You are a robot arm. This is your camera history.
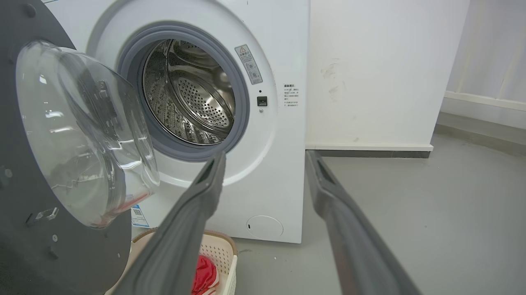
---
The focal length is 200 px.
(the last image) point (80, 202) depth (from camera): 9 in
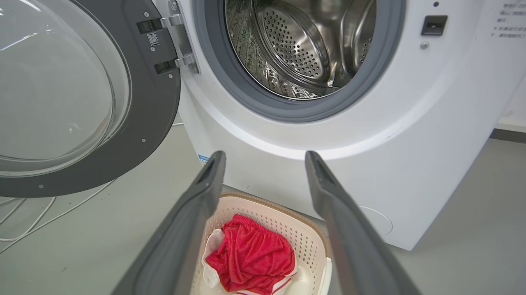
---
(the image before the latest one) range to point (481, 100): 49 in
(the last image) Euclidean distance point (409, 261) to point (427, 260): 2 in
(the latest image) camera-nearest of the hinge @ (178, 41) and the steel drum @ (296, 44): the hinge
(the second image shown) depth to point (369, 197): 16 in
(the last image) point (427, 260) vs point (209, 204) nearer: point (209, 204)
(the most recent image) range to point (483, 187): 23 in
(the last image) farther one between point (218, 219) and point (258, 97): point (218, 219)
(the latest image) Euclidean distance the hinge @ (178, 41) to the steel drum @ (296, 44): 17 in
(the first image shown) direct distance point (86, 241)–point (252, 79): 15 in
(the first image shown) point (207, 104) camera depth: 35 in
